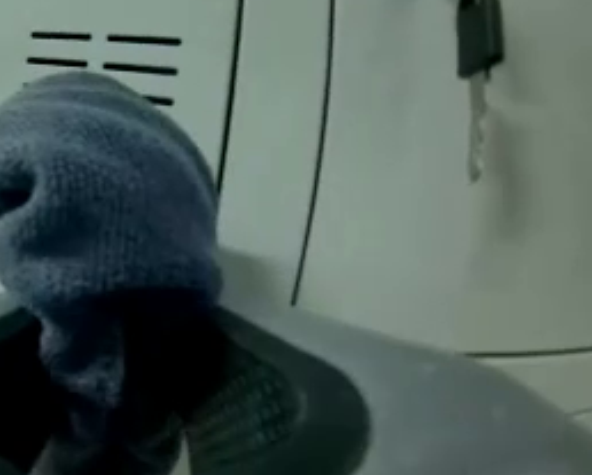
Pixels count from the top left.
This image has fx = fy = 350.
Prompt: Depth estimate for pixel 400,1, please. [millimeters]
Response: 111

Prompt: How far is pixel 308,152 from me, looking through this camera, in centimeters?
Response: 11.9

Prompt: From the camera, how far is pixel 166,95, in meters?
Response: 0.107

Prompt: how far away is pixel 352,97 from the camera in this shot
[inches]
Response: 4.6

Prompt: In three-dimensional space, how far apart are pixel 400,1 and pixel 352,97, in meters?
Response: 0.039

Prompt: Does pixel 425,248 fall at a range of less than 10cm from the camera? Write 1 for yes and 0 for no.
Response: 0

